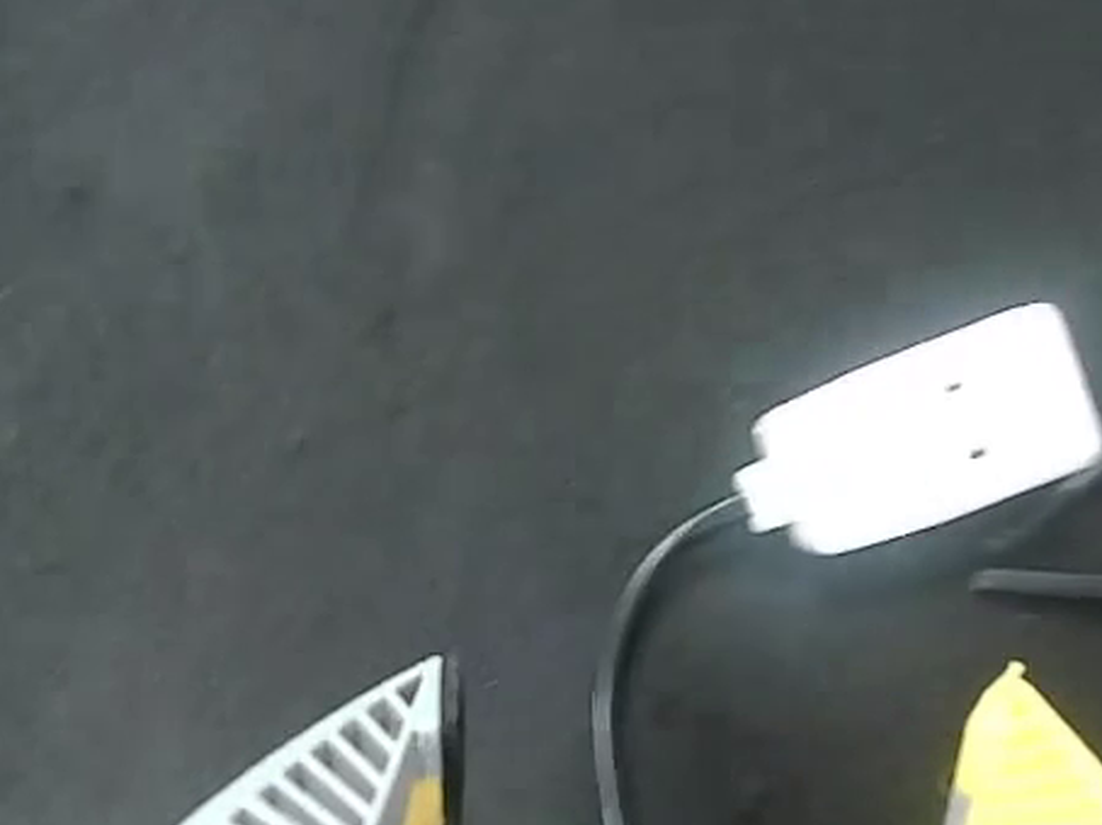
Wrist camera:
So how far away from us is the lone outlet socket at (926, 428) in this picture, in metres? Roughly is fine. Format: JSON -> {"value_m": 0.18}
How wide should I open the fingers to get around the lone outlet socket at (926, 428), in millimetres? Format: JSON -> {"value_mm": 29}
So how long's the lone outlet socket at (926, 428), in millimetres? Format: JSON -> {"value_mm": 59}
